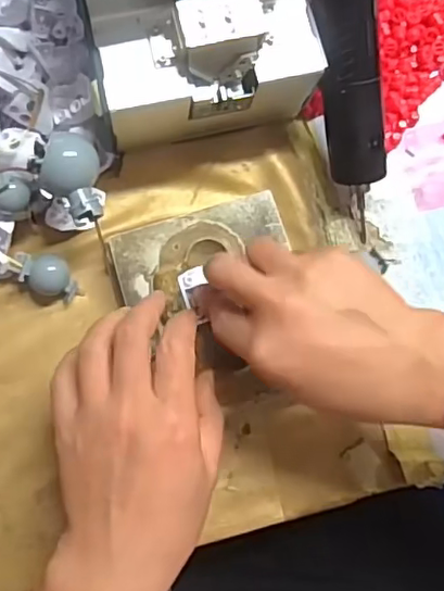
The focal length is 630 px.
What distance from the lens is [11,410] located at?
38.3cm

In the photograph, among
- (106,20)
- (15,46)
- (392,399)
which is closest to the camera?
(392,399)

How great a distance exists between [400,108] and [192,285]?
0.615 ft

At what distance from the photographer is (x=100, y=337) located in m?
0.316

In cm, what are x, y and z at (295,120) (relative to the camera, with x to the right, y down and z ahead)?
(5.0, -11.8, 41.3)

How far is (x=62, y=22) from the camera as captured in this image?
0.363 meters

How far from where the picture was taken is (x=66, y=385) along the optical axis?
318mm

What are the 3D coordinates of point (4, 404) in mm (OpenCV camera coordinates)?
(-130, 64, 383)

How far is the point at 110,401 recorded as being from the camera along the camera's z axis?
0.301 m

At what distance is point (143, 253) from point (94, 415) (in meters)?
0.106

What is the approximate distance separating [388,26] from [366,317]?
231 millimetres

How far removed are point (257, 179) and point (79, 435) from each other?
0.193m

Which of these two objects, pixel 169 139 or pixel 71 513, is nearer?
pixel 71 513

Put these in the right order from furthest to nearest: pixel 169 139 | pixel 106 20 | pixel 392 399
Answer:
1. pixel 169 139
2. pixel 106 20
3. pixel 392 399

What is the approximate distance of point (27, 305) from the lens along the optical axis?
385 mm

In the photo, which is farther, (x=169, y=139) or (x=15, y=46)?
(x=169, y=139)

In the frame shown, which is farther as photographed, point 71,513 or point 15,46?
point 15,46

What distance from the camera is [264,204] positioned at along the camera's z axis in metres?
0.380

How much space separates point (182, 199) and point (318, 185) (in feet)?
0.292

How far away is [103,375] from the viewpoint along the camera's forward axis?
1.014 ft

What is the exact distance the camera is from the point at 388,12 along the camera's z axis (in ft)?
1.355

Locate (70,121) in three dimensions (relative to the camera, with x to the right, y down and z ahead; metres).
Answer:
(-0.092, -0.105, 0.362)

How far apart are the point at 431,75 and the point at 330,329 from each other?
0.762 ft
